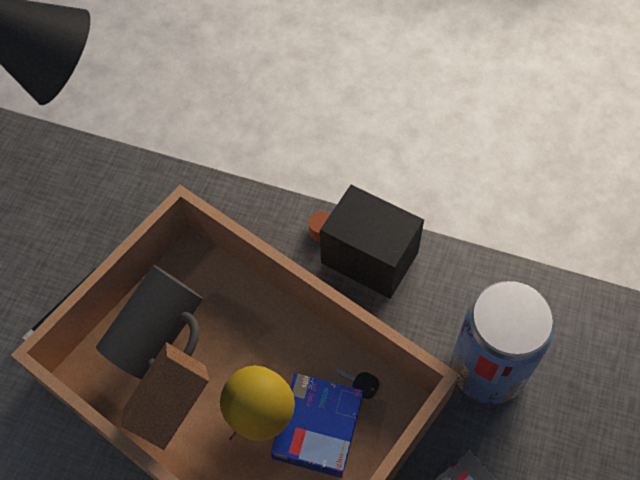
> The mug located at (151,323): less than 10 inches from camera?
no
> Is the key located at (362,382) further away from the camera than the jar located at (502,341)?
yes
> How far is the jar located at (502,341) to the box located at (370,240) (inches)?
7.7 inches
